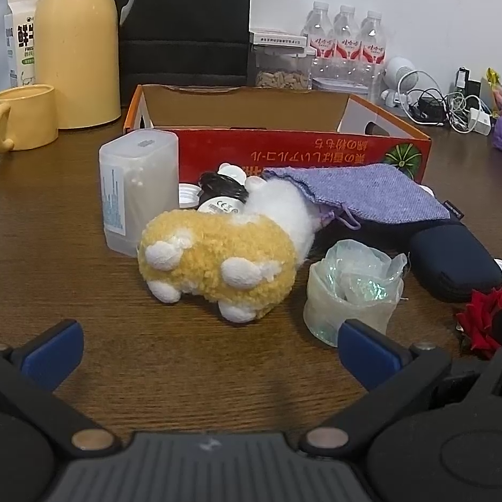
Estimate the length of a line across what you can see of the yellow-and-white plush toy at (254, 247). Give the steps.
Physical span ≈ 12.8 cm
Endpoints: (150, 290), (325, 219)
Span in pixels = √((325 − 150)² + (290 − 219)²) = 189 px
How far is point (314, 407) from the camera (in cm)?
19.3
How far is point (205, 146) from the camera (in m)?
0.37
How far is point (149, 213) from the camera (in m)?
0.29
